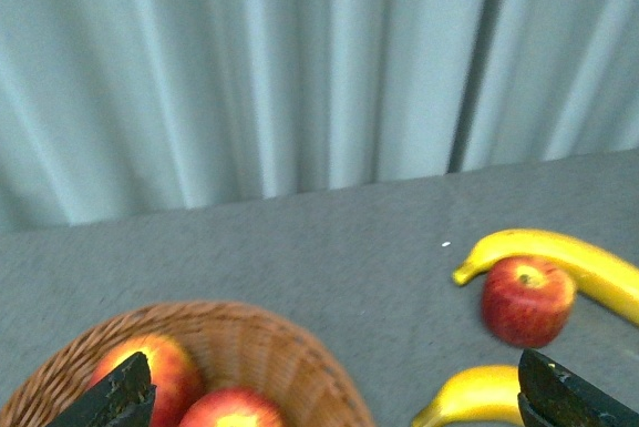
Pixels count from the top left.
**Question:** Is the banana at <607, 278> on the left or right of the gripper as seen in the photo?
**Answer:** Right for the banana at <607, 278>.

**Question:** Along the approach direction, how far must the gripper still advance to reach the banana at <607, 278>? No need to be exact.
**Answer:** It's 25 cm.

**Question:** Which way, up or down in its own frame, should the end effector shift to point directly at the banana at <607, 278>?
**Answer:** It's down in the gripper's frame.

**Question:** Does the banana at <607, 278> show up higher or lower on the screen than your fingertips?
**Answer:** In the picture, the banana at <607, 278> appears higher than the fingertips.

